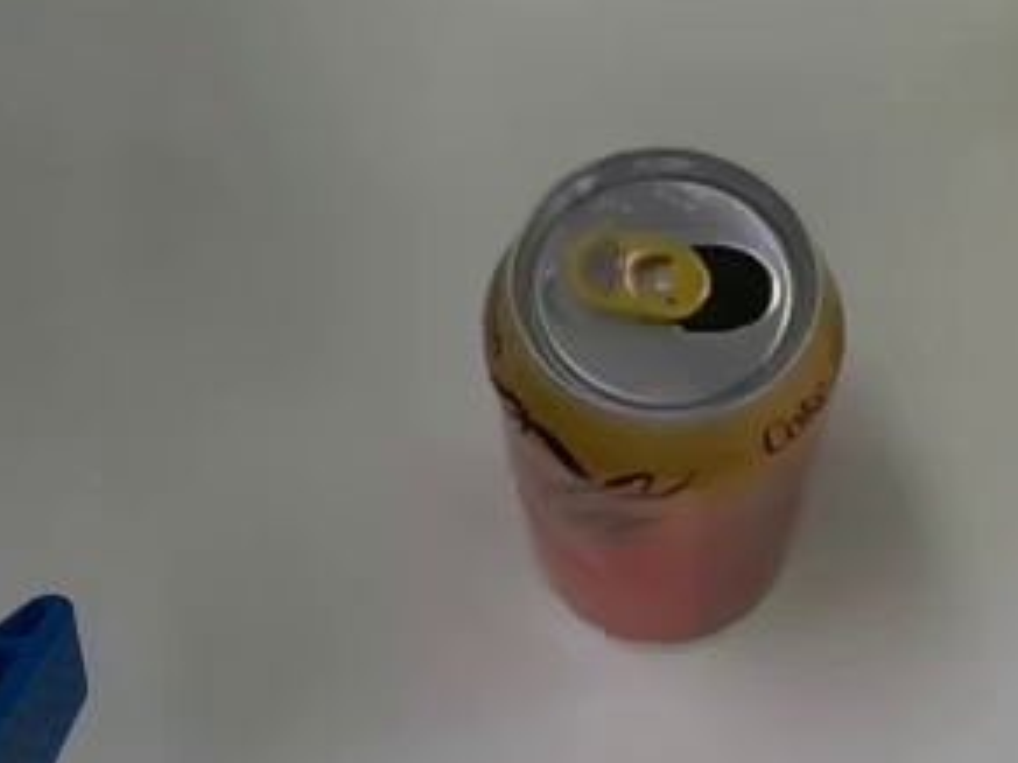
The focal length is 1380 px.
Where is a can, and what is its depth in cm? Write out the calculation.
Position in the image: (659, 372)
Opposite edges: (498, 397), (830, 397)
Apparent size = 830 - 498 = 332 px
Actual size ≈ 5.9 cm
Depth = focal length × actual size / apparent size = 1380 × 5.9 / 332 = 24.5 cm
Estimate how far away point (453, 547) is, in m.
0.346
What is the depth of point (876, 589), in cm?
34.0
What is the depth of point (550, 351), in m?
0.239
